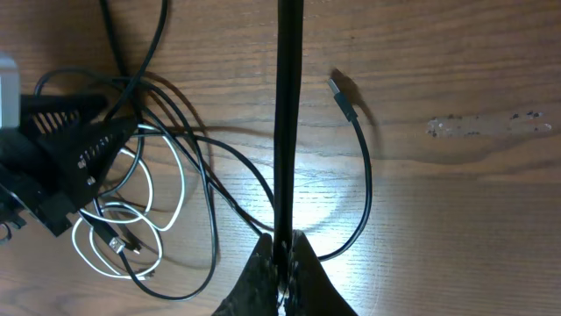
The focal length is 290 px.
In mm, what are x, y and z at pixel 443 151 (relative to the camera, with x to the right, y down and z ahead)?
(131, -4, 224)

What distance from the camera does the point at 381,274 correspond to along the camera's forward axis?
0.275 metres

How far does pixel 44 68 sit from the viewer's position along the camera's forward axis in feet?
0.919

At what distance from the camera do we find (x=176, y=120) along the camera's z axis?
0.267 meters

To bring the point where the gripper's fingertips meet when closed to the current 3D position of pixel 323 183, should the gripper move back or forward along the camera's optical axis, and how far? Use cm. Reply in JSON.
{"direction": "forward", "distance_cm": 16.1}

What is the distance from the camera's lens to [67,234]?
355 millimetres

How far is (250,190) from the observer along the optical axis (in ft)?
0.902

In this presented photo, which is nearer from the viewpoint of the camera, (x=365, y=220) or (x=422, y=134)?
(x=422, y=134)

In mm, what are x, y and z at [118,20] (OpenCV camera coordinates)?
(-139, -119, 246)

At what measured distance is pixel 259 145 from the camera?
0.843 ft

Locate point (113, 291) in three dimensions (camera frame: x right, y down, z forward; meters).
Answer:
(-0.218, 0.180, 0.374)

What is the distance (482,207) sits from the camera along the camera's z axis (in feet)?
0.762

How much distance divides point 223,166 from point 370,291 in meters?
0.193

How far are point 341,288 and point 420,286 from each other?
75 millimetres

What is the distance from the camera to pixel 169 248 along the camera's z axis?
32.4cm

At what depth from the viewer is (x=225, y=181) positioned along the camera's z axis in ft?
0.912

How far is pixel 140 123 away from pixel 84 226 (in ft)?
0.565

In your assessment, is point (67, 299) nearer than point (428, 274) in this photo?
No

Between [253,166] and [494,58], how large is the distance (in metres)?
0.202

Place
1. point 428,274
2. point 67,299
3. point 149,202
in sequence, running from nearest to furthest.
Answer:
point 428,274, point 149,202, point 67,299

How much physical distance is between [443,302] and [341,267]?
10.1 centimetres

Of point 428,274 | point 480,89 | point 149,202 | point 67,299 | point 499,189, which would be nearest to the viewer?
point 480,89

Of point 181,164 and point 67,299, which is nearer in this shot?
point 181,164

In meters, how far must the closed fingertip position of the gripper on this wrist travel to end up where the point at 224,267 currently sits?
0.245

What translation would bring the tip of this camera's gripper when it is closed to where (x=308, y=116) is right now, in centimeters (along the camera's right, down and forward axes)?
(2.6, -6.8, 14.4)

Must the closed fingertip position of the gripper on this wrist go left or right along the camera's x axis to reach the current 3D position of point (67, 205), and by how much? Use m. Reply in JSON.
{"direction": "left", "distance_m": 0.150}

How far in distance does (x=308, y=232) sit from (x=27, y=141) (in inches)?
9.12
